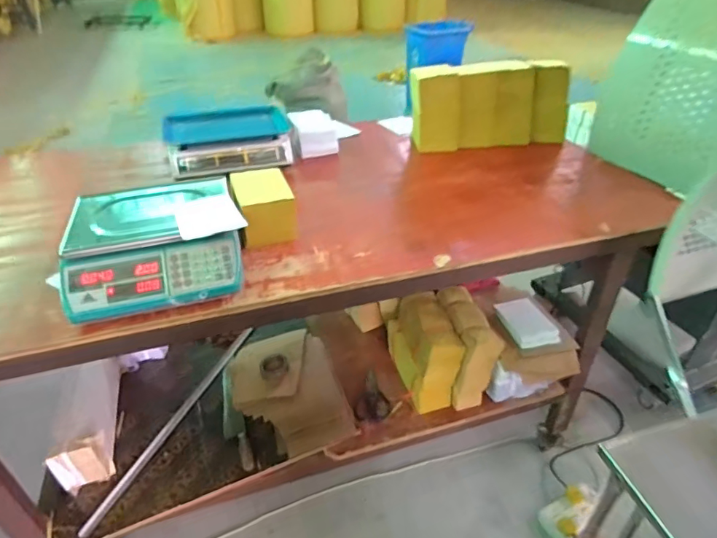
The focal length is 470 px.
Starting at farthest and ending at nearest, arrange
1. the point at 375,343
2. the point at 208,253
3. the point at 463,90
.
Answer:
1. the point at 375,343
2. the point at 463,90
3. the point at 208,253

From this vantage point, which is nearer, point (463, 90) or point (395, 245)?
point (395, 245)

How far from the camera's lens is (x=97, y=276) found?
0.794 m

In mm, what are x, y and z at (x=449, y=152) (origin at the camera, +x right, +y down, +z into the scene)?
(264, -338, 1362)

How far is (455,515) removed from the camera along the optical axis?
1419 mm

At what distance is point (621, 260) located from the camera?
3.562 ft

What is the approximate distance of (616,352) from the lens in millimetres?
1609

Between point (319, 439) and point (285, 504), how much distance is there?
0.279 m

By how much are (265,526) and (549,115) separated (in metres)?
1.398

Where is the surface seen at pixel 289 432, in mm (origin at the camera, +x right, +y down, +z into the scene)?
(-171, 407, 1165)

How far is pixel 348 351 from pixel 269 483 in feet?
1.539

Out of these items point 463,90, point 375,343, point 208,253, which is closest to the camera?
point 208,253

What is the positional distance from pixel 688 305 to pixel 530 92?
31.94 inches

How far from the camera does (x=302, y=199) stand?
1257mm

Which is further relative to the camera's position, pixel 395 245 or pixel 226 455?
pixel 226 455

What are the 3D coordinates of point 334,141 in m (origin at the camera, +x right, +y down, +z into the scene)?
(-0.070, -0.367, 1.349)

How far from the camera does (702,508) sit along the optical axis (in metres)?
0.858

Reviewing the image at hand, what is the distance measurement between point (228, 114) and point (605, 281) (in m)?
1.067

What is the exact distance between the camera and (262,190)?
38.12 inches

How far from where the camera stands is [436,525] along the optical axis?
4.573 ft

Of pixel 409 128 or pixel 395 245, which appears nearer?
pixel 395 245

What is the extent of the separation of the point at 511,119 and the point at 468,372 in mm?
750

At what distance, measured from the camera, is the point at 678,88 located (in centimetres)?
111.0
